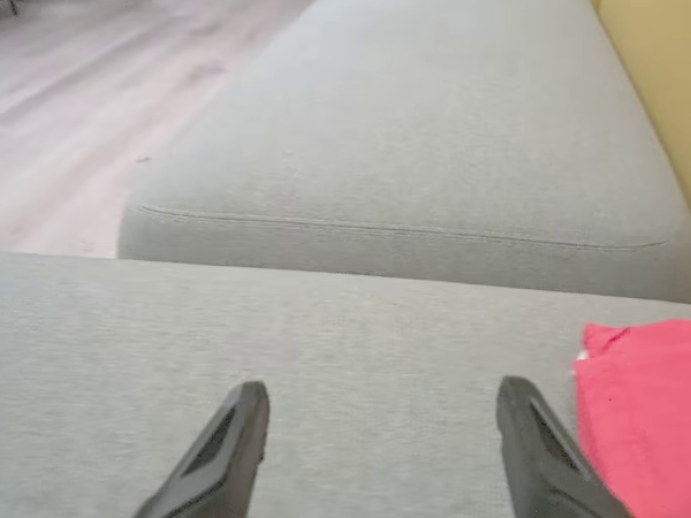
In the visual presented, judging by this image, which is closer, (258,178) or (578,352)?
(578,352)

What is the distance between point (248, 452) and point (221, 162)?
0.503 metres

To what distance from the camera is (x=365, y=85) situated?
2.253ft

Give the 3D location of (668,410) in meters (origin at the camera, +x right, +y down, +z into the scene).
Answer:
(0.126, 0.058, 0.210)

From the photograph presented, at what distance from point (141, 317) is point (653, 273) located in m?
0.391

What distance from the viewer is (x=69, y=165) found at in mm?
1407

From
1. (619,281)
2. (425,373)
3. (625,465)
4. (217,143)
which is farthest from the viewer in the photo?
(217,143)

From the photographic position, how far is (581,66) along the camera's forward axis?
756 mm

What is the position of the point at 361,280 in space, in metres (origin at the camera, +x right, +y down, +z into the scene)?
(0.010, 0.015, 0.383)

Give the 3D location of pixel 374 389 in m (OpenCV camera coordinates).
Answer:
(0.015, 0.066, 0.283)

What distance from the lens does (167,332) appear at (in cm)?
33.2

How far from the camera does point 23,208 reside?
124.0 centimetres

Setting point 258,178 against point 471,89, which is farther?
point 471,89

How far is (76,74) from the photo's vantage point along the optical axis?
1.980m

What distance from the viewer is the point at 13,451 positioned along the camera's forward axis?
25.5 centimetres

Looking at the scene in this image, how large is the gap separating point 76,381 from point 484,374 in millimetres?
211

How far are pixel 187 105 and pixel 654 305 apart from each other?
1557 mm

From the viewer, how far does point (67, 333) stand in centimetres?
33.3

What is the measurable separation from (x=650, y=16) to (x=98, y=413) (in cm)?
93.5

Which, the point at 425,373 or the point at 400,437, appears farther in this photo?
the point at 425,373

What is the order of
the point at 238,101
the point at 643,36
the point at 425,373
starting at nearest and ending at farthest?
the point at 425,373 < the point at 238,101 < the point at 643,36

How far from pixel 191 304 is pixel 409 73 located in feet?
1.542

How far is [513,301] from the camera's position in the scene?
0.352 meters
